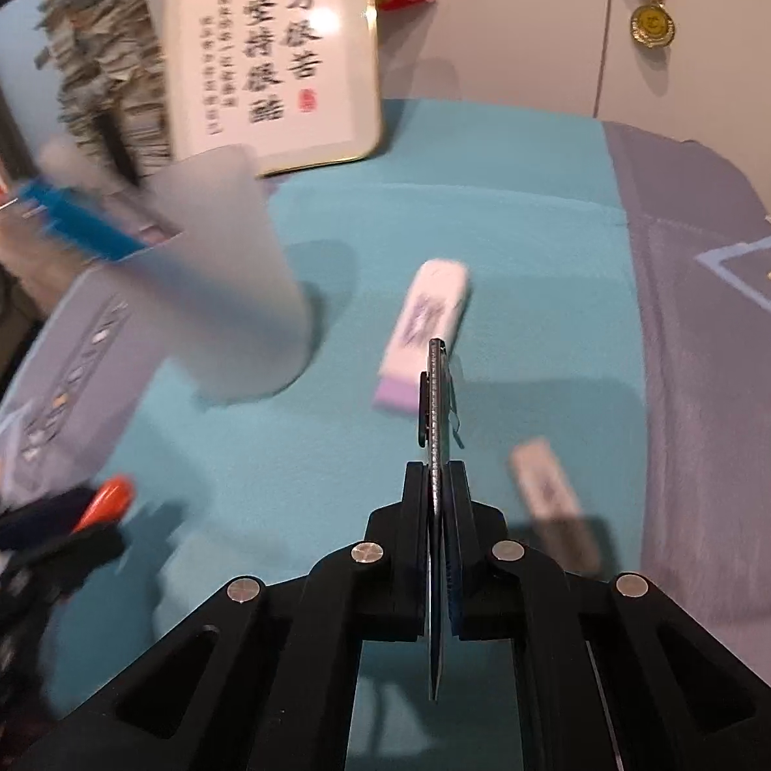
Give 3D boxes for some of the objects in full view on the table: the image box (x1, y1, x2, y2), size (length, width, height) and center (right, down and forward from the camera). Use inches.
- white eraser: [373, 259, 468, 413]; [2.8, 1.0, 0.7]; [0.7, -0.8, 6.8] in

